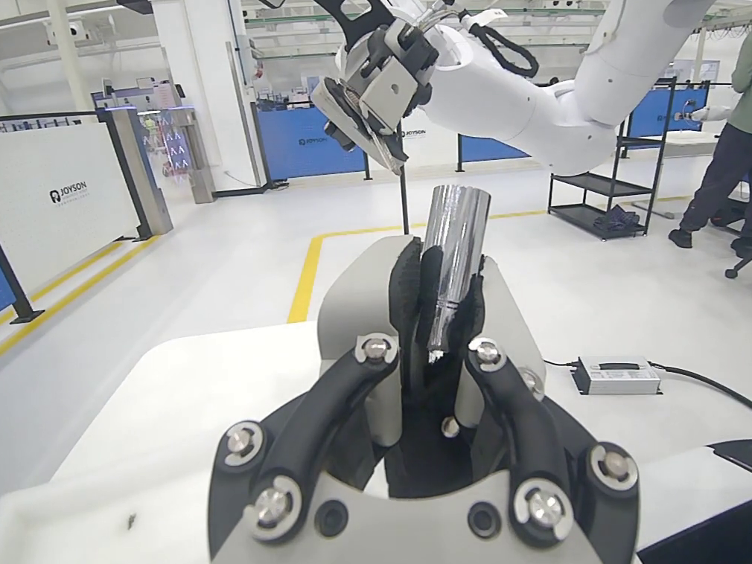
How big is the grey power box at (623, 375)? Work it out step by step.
Real size ~ 29.4 cm
Opposite edges: (572, 375), (657, 375)
Size in pixels = 657 - 572 = 85 px
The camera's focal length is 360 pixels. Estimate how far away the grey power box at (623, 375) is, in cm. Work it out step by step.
Depth = focal length * real size / size in pixels = 360 * 29.4 / 85 = 124.5 cm
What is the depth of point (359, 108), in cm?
17.8
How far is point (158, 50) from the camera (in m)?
4.228
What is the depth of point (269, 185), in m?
5.008
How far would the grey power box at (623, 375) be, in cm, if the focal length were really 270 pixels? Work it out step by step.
Depth = focal length * real size / size in pixels = 270 * 29.4 / 85 = 93.4 cm
